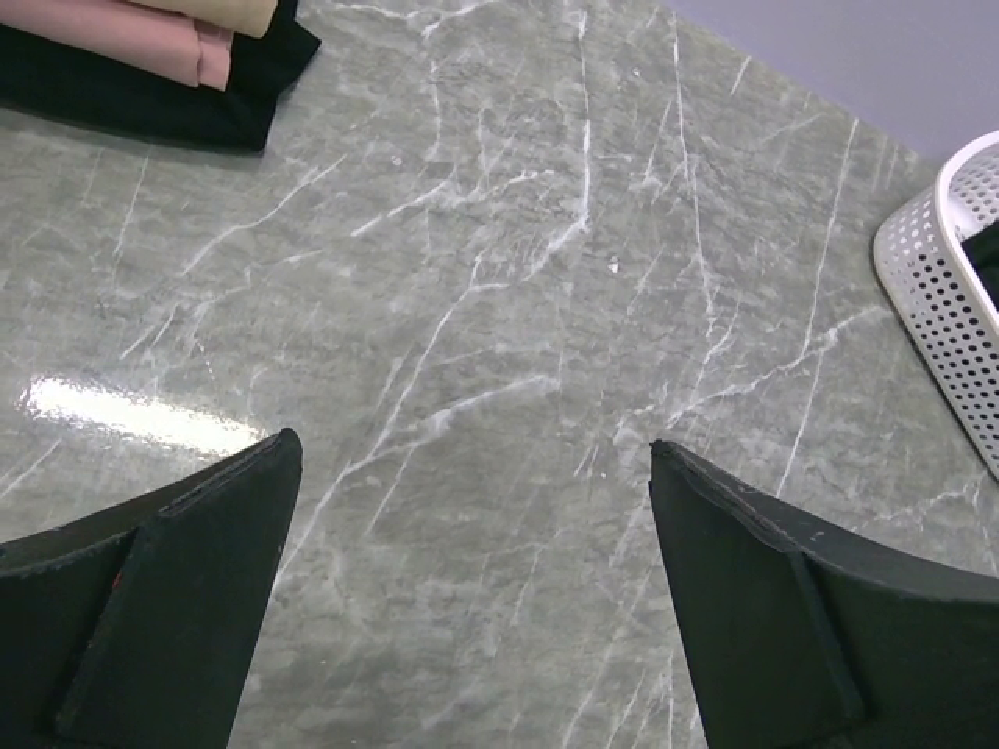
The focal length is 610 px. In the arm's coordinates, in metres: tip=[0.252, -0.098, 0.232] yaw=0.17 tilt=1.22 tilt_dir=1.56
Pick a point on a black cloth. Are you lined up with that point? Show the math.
Black cloth: at (67, 85)
Where the gripper would land, going straight down: (319, 512)
Gap right in the picture ≈ -0.152 m
Gap up in the picture ≈ 0.207 m
Picture right, in the arm's axes = (cos(yaw), sin(yaw)) = (cos(0.17), sin(0.17)) = (0.986, 0.169)
Picture up, in the arm's axes = (-sin(yaw), cos(yaw)) = (-0.169, 0.986)
Move = gap right * picture right + gap up * picture up = -0.152 * (0.986, 0.169) + 0.207 * (-0.169, 0.986) = (-0.185, 0.178) m
Goal = tip + move = (0.252, -0.098) + (-0.185, 0.178) = (0.067, 0.080) m
Distance to move = sqrt((-0.185)^2 + 0.178^2) = 0.257 m
Lined up (within 0.02 m)? 0.257 >= 0.02, so no
